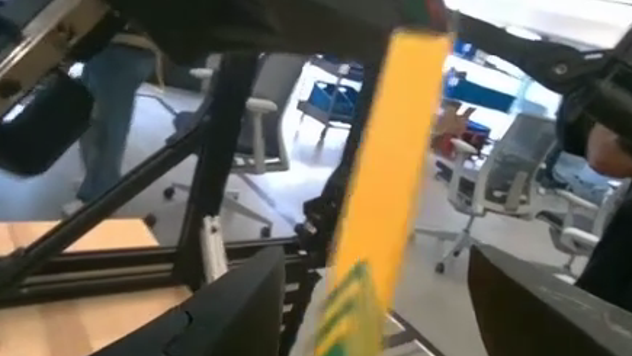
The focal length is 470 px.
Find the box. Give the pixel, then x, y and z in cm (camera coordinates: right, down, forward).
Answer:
[374, 208], at (0.9, 0.5, 7.6)

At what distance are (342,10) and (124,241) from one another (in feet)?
2.19

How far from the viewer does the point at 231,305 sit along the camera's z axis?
0.07 meters

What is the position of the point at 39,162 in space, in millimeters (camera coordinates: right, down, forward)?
(-87, -5, 152)

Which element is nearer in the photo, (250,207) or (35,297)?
(35,297)

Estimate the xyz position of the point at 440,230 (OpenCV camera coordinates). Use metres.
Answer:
(0.961, 0.401, 3.562)

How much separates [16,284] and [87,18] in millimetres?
500

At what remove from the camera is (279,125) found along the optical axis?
253.1 centimetres

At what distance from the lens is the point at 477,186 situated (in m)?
2.95

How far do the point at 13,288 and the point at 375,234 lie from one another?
1.898 ft

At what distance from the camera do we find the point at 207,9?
133 millimetres

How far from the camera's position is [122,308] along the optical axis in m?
0.58

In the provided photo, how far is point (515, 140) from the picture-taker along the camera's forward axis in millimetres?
2998

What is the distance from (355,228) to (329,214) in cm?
70.6

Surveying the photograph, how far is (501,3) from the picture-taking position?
5.01 m

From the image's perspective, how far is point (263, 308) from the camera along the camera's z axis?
0.08m

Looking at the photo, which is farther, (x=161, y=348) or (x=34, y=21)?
(x=34, y=21)

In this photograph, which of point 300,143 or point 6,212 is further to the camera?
point 300,143
